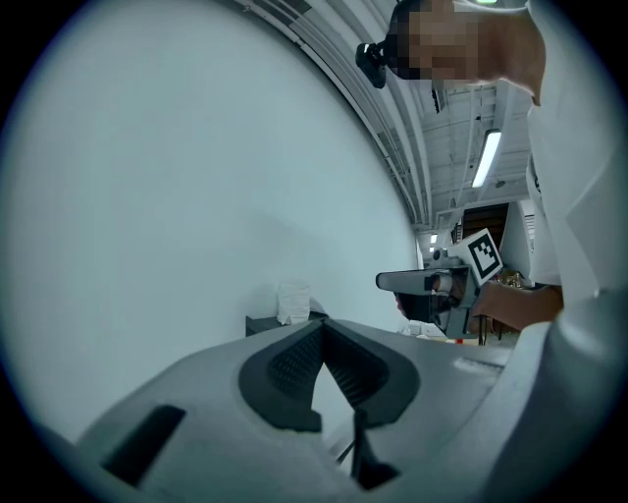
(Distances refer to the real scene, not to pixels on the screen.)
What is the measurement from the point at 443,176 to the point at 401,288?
3.152 meters

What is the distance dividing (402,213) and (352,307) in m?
2.298

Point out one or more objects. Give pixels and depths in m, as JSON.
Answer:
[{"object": "roll", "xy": [291, 303], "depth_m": 0.283}]

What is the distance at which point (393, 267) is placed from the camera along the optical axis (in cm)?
136.4

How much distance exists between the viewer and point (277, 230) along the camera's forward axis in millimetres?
371

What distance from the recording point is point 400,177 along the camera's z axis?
1898mm

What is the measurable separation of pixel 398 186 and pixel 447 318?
9.053ft

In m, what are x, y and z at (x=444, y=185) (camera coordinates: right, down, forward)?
(2.519, -1.288, 2.209)

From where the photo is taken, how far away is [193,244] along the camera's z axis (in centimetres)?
22.2

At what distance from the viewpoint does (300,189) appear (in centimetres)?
45.3

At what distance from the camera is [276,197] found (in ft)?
1.233

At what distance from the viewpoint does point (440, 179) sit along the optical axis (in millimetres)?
2090

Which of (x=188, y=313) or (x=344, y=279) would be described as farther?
(x=344, y=279)

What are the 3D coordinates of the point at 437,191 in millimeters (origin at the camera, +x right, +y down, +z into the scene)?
(2496, -1237, 2429)

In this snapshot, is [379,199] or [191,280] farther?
[379,199]

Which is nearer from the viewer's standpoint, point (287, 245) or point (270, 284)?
point (270, 284)

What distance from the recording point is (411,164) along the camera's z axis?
148.5 cm

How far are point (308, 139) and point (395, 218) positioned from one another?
5.209ft
